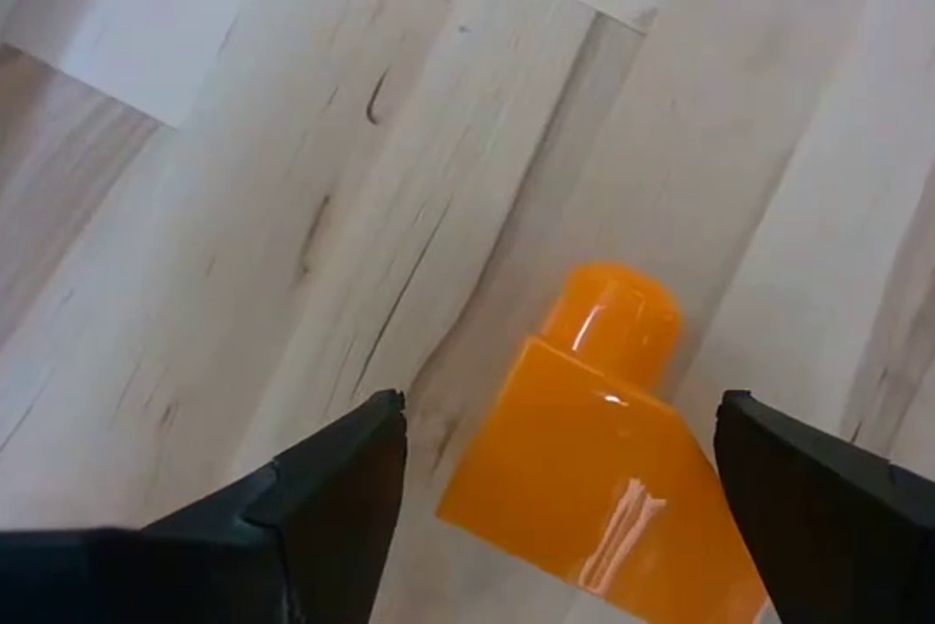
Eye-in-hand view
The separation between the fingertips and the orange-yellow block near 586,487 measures 0.017 meters.
